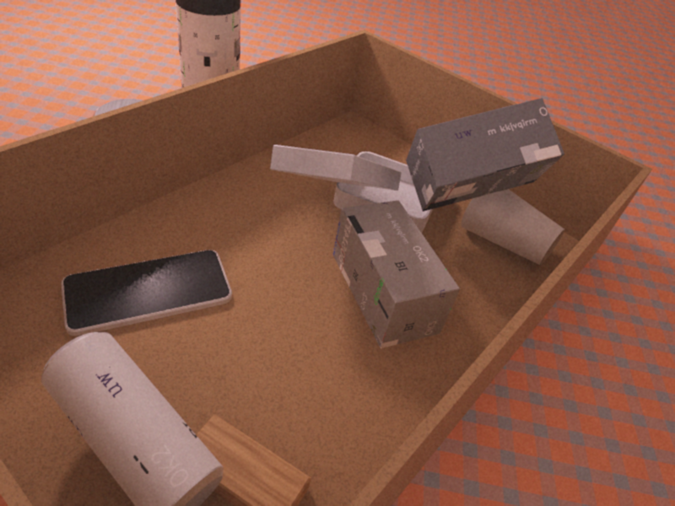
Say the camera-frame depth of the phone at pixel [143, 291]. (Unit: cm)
I'd estimate 48.5 centimetres.

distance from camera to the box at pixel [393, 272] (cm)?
46.5 centimetres, roughly.

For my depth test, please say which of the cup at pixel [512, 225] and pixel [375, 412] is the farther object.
It's the cup at pixel [512, 225].

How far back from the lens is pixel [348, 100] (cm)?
Somewhere near 77.2 centimetres.

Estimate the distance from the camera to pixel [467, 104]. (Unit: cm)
Close to 65.9 centimetres.

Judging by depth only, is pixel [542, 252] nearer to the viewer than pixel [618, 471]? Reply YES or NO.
NO

